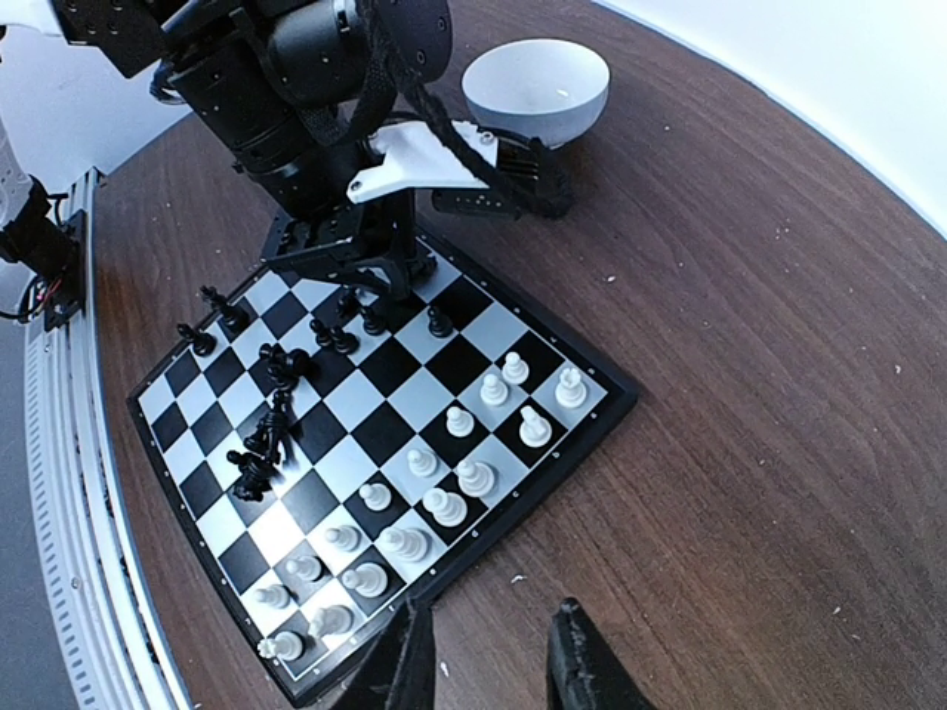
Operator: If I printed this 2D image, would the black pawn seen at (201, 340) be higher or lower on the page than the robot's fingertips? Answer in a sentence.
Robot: In the 2D image, the black pawn seen at (201, 340) appears higher than the robot's fingertips.
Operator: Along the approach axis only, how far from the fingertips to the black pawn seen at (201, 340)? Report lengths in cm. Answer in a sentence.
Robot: The approach-axis offset between the TCP and the black pawn seen at (201, 340) is 26 centimeters.
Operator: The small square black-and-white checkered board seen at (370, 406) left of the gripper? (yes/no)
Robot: Yes
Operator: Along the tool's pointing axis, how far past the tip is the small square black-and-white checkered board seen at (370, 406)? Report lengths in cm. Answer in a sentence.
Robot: To be level with the small square black-and-white checkered board seen at (370, 406), the gripper must still advance 21 centimeters.
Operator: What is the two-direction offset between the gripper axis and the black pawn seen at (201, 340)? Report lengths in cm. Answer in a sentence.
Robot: To line the gripper up with the black pawn seen at (201, 340) in its own frame, it should move 22 centimeters to the left and 4 centimeters down.
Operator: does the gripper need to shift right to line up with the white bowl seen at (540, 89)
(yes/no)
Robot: Yes
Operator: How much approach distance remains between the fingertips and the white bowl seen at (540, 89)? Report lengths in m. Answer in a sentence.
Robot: To be level with the white bowl seen at (540, 89), the gripper must still advance 0.41 meters.
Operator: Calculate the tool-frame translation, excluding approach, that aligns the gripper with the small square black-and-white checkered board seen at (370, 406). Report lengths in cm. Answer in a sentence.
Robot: The alignment correction needed for the small square black-and-white checkered board seen at (370, 406) in the tool frame is 7 centimeters to the left and 7 centimeters down.
